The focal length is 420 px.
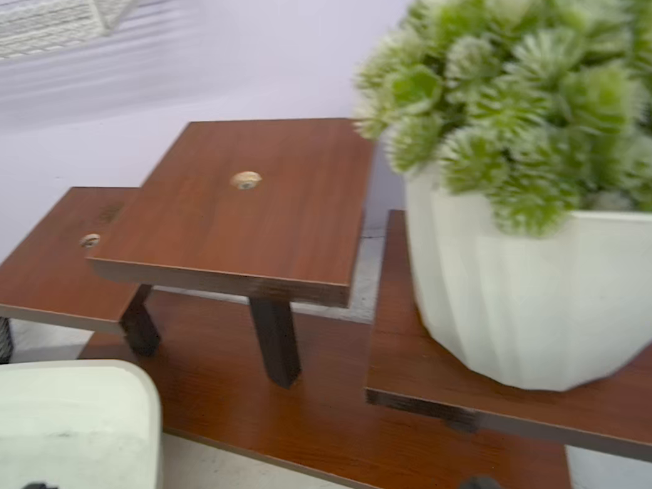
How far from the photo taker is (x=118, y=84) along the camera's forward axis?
1.370ft

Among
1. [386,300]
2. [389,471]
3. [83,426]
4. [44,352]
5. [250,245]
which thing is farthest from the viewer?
[44,352]

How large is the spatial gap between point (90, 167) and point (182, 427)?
303 mm

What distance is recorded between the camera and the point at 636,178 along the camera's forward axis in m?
0.14

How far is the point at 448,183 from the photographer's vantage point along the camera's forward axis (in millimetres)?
148

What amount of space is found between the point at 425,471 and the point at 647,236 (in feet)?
0.87

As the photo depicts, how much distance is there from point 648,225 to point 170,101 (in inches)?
16.19

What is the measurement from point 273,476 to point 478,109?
12.96 inches

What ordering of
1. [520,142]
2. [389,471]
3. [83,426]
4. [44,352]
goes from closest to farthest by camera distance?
[520,142]
[389,471]
[83,426]
[44,352]

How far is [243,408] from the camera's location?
38.9cm

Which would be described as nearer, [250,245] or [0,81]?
[250,245]

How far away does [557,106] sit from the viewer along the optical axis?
14.1cm

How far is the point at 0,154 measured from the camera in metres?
0.45

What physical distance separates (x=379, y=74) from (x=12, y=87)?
1.437ft

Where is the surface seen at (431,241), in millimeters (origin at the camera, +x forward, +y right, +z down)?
(189, 42, -1)

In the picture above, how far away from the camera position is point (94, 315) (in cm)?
28.2

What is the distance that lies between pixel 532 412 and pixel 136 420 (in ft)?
1.05

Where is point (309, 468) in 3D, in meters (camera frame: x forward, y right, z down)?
(0.352, -0.016, 0.176)

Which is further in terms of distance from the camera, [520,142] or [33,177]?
[33,177]

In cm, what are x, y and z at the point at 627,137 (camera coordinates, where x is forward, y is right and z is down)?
(13.6, 8.2, -2.7)

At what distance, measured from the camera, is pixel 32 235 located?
0.36 meters

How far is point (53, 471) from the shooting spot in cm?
35.7

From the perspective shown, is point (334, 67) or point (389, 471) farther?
point (334, 67)
